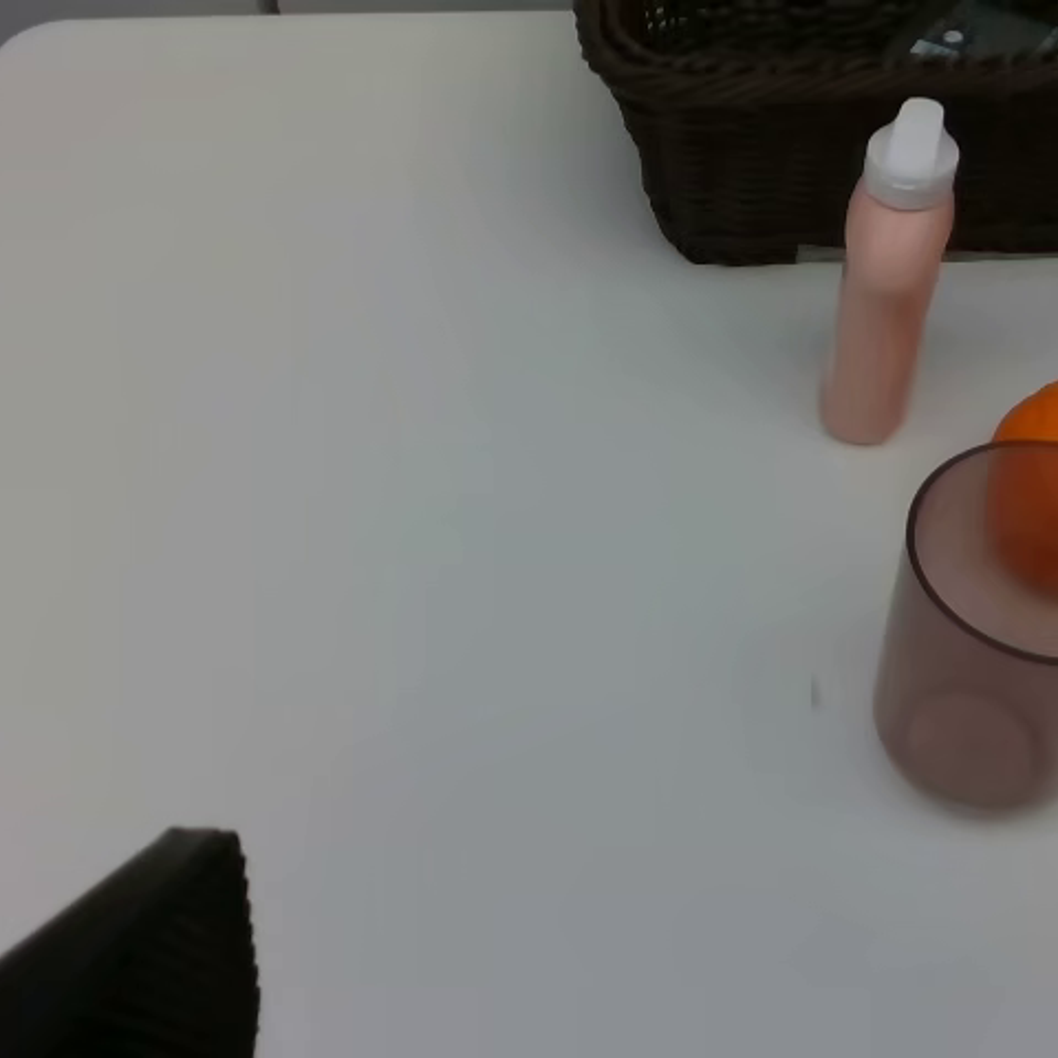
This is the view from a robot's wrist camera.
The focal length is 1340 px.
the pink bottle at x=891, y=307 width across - 30 millimeters.
